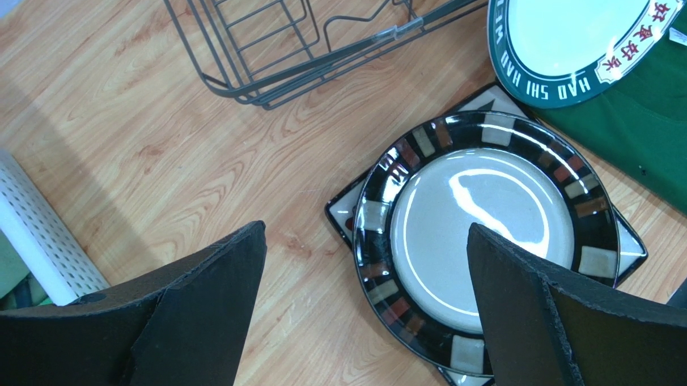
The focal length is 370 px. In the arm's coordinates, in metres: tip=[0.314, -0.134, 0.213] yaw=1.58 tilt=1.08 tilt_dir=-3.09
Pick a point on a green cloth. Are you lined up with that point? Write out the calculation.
Green cloth: pixel (651, 124)
Going straight down, the gripper lands at: (381, 251)
Gap right in the image ≈ 0.243 m
Gap up in the image ≈ 0.115 m
Image right, in the arm's axes = (cos(yaw), sin(yaw)) = (cos(1.58), sin(1.58)) = (-0.009, 1.000)
Image up, in the arm's axes = (-sin(yaw), cos(yaw)) = (-1.000, -0.009)
Move = gap right × image right + gap up × image up = 0.243 × (-0.009, 1.000) + 0.115 × (-1.000, -0.009) = (-0.117, 0.242) m
New position = tip + move = (0.314, -0.134) + (-0.117, 0.242) = (0.197, 0.108) m
Length of the move = √((-0.117)² + 0.242²) = 0.269 m
Lined up (within 0.02 m)? 0.269 ≥ 0.02, so no
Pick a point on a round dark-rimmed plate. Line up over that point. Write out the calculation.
Round dark-rimmed plate: pixel (479, 168)
Going straight down, the gripper lands at: (381, 251)
Gap right in the image ≈ 0.090 m
Gap up in the image ≈ 0.076 m
Image right, in the arm's axes = (cos(yaw), sin(yaw)) = (cos(1.58), sin(1.58)) = (-0.009, 1.000)
Image up, in the arm's axes = (-sin(yaw), cos(yaw)) = (-1.000, -0.009)
Move = gap right × image right + gap up × image up = 0.090 × (-0.009, 1.000) + 0.076 × (-1.000, -0.009) = (-0.077, 0.089) m
New position = tip + move = (0.314, -0.134) + (-0.077, 0.089) = (0.237, -0.045) m
Length of the move = √((-0.077)² + 0.089²) = 0.118 m
Lined up already (within 0.02 m)? 0.118 ≥ 0.02, so no
